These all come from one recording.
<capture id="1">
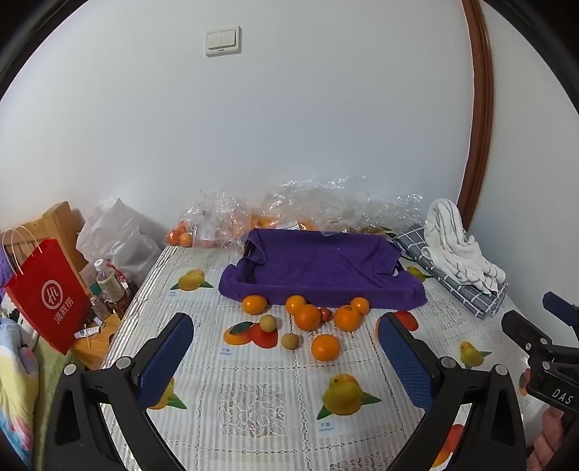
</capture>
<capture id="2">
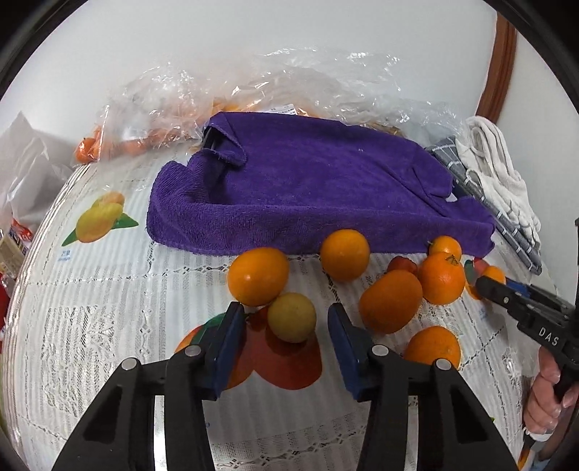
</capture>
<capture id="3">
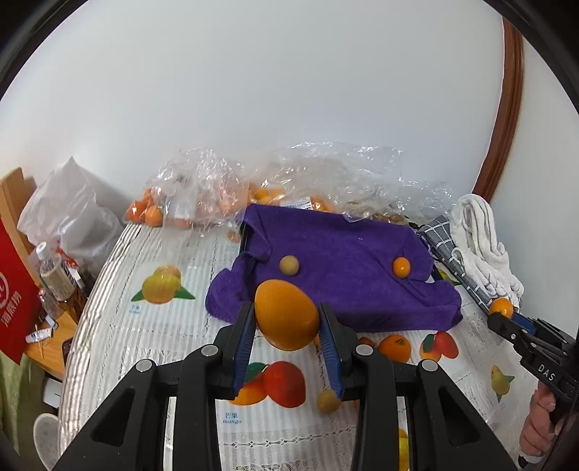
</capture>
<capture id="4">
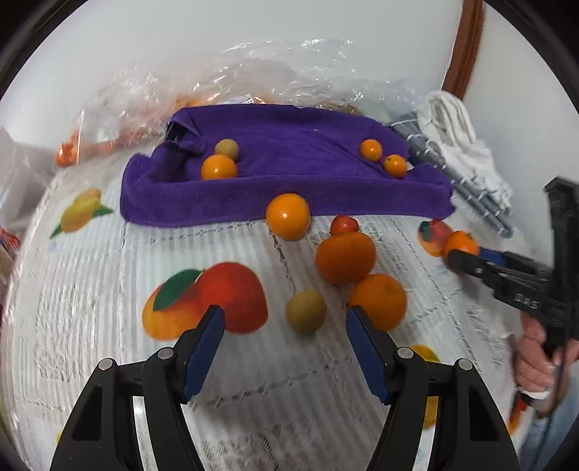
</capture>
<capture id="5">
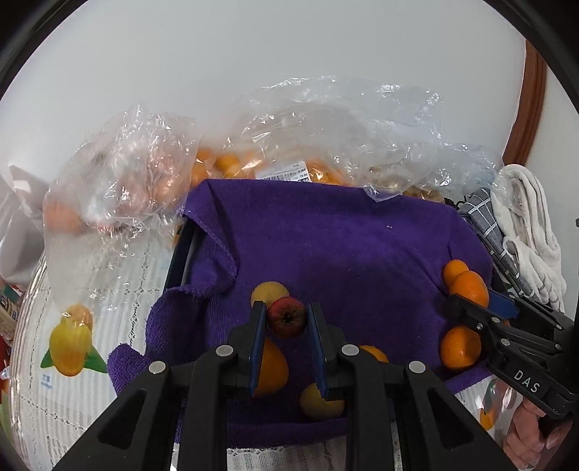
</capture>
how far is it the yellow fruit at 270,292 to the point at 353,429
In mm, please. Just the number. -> 101
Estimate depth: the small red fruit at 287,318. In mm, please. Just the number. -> 112
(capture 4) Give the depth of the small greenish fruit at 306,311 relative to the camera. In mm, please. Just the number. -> 119
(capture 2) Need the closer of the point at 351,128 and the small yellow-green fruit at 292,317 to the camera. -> small yellow-green fruit at 292,317
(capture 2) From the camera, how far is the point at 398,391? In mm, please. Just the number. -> 52
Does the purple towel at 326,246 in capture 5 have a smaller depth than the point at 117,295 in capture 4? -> no
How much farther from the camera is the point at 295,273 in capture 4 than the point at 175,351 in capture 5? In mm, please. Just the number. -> 54
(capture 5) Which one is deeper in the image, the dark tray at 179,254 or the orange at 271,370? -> dark tray
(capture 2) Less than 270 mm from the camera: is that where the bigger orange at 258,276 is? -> yes
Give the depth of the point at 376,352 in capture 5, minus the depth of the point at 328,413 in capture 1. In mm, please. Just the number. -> -105
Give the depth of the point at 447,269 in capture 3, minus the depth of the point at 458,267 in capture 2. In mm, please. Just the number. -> 262
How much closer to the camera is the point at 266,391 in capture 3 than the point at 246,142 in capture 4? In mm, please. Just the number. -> 65
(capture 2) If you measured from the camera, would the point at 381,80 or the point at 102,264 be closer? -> point at 102,264
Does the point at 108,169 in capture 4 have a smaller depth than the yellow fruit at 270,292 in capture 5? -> no
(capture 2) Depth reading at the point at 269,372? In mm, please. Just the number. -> 106
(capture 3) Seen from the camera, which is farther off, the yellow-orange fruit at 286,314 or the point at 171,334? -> point at 171,334
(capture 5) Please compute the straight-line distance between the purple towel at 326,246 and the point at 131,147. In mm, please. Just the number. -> 217
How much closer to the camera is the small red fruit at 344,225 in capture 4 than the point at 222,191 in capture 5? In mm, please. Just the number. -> 35
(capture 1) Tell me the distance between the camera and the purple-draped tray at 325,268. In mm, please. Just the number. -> 462
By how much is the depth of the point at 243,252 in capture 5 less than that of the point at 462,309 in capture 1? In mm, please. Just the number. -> 163
